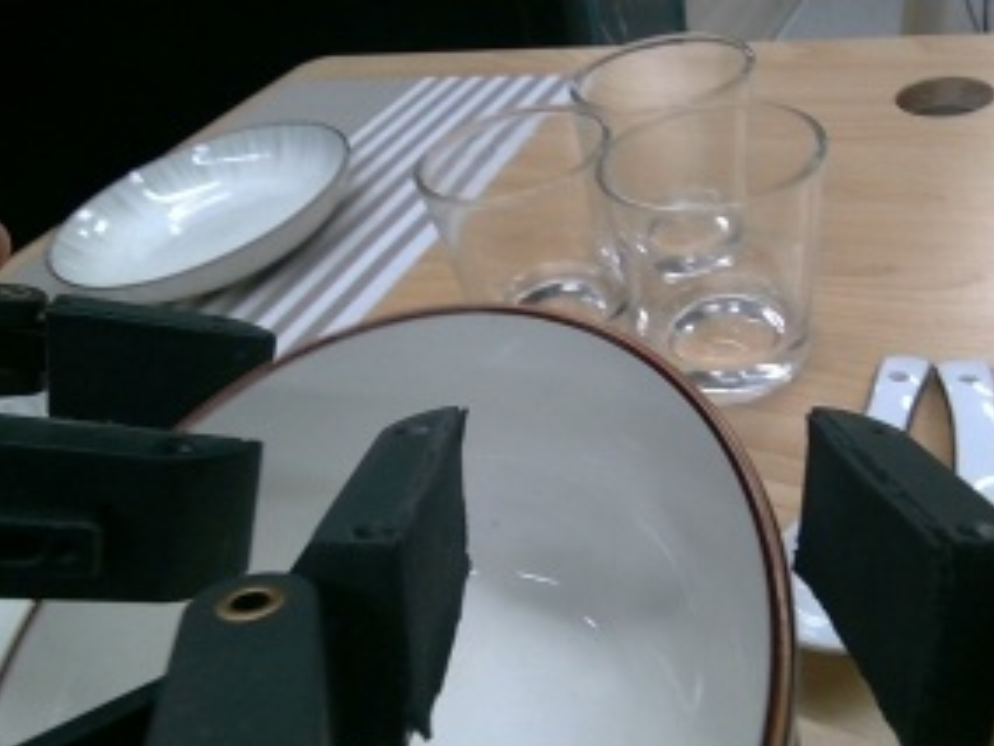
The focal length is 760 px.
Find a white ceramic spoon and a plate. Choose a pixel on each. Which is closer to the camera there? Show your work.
White ceramic spoon: pixel (901, 376), depth ≈ 26.0 cm
Plate: pixel (204, 215), depth ≈ 49.3 cm
Compare the depths: 26.0 < 49.3
Answer: white ceramic spoon
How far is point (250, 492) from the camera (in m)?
0.095
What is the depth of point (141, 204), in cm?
48.8
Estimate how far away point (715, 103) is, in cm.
27.0
